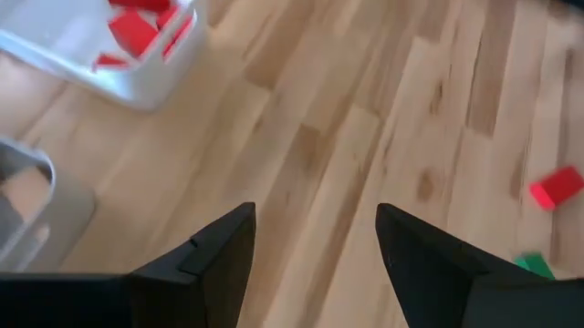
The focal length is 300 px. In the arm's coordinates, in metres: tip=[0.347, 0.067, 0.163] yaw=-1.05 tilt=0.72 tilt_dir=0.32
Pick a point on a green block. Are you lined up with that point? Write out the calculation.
Green block: pixel (530, 261)
Going straight down, the gripper lands at: (273, 254)
Offset right in the image: about 0.266 m
Offset up in the image: about -0.006 m
Image right, in the arm's axes = (cos(yaw), sin(yaw)) = (cos(-1.05), sin(-1.05)) = (0.498, -0.867)
Image up, in the arm's axes = (-sin(yaw), cos(yaw)) = (0.867, 0.498)
Move = offset right * image right + offset up * image up = 0.266 * (0.498, -0.867) + (-0.006) * (0.867, 0.498) = (0.127, -0.234) m
New position = tip + move = (0.347, 0.067) + (0.127, -0.234) = (0.474, -0.167) m
Distance to move = sqrt(0.127^2 + (-0.234)^2) = 0.266 m
Lined up (within 0.02 m)? 0.266 >= 0.02, so no
